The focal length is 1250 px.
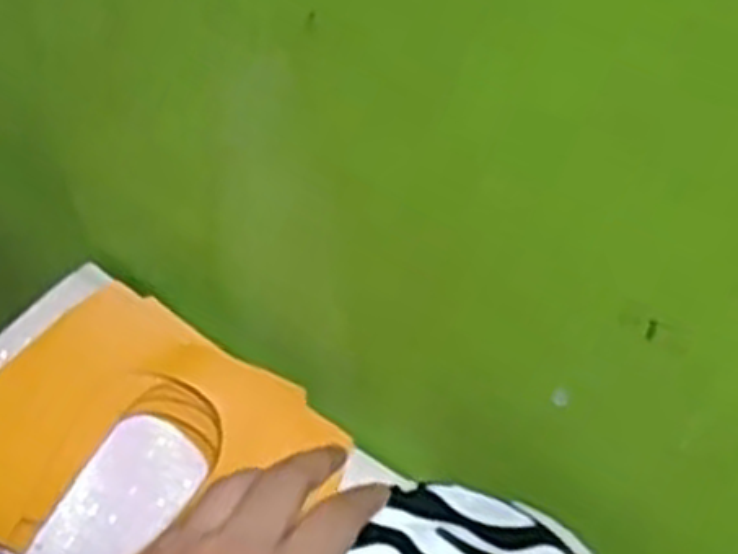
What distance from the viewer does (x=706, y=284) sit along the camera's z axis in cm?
40.3

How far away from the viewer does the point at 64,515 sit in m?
0.544

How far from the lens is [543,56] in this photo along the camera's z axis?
15.22 inches

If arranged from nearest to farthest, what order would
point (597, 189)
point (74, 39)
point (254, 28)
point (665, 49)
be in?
point (665, 49) < point (597, 189) < point (254, 28) < point (74, 39)

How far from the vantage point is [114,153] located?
22.58 inches

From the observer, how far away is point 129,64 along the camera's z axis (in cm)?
52.0

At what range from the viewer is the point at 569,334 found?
46.2cm

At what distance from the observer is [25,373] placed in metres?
0.547

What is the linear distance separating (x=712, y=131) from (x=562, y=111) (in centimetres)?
4.8

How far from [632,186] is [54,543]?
0.974 ft

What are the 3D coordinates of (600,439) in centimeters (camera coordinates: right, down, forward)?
(8.5, 6.0, 48.2)

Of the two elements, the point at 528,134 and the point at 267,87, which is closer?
the point at 528,134

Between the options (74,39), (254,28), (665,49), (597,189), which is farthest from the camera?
(74,39)

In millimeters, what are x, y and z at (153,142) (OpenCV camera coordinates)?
(-95, -59, 544)

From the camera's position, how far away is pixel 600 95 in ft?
1.252

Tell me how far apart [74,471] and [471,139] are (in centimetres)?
24.0

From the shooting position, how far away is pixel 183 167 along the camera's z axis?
54.1 cm

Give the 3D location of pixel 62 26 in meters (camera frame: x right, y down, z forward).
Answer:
(-0.134, -0.110, 0.535)

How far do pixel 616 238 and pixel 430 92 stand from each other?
7.6 cm

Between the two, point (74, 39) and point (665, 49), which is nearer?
point (665, 49)

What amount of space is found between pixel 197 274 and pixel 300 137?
0.422ft

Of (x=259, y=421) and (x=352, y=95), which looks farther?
(x=259, y=421)

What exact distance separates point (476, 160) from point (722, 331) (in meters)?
0.095
